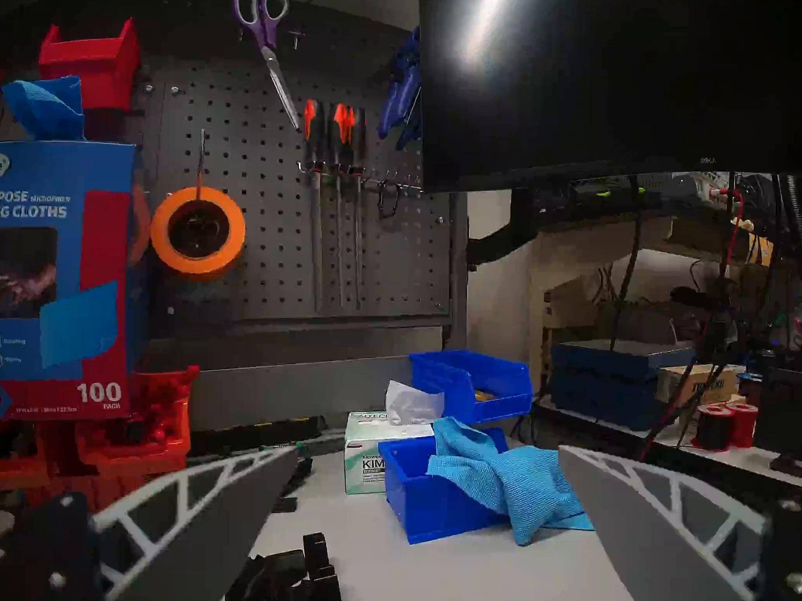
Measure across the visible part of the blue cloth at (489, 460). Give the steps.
Real size: about 20.8 cm
Endpoints: (438, 420), (578, 529)
Apparent size = sqrt((578 - 438)^2 + (529 - 420)^2) = 177 px
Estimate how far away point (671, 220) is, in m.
0.612
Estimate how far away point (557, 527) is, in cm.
40.0
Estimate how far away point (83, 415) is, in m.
0.284
